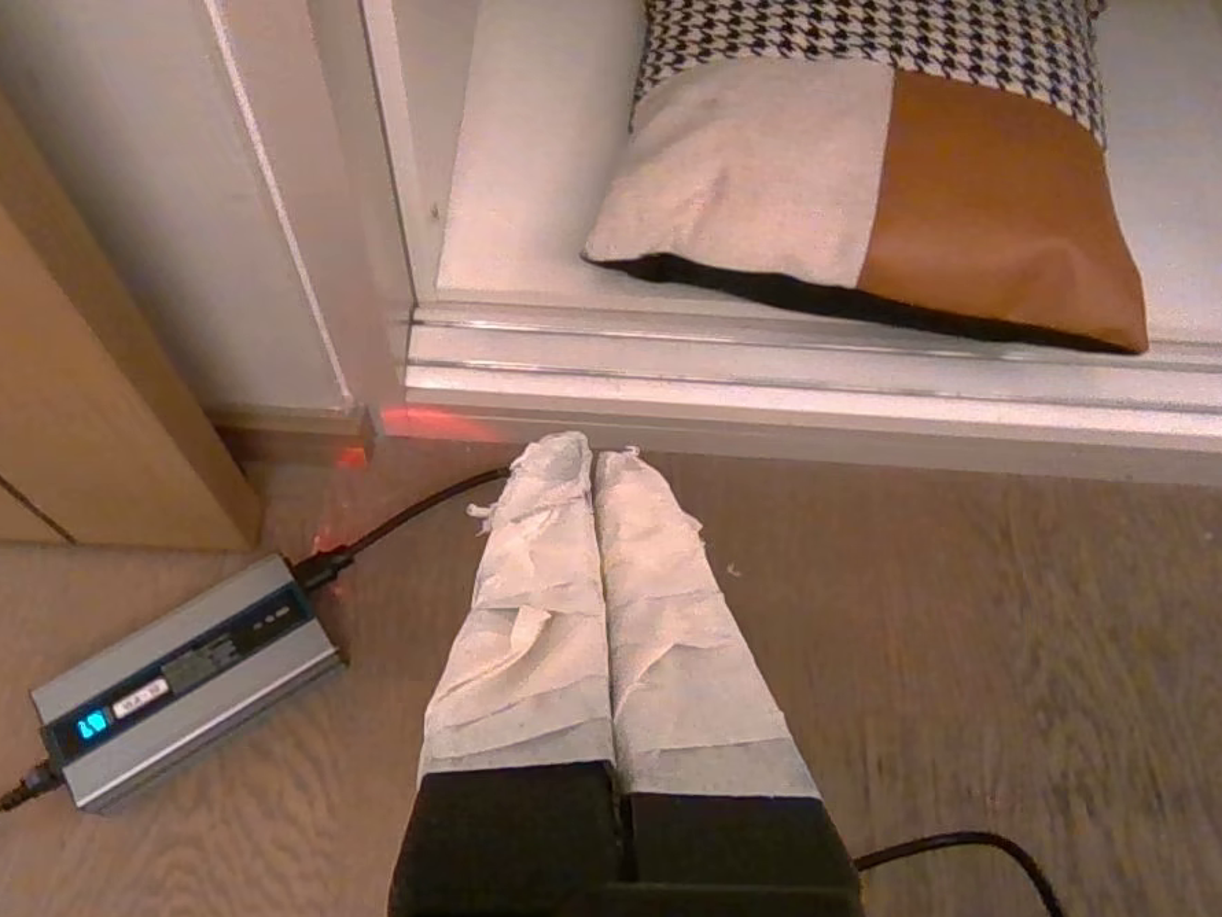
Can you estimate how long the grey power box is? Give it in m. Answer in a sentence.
I make the grey power box about 0.211 m.
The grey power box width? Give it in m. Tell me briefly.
0.103 m wide.
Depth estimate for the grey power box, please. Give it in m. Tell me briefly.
0.672 m from the camera.
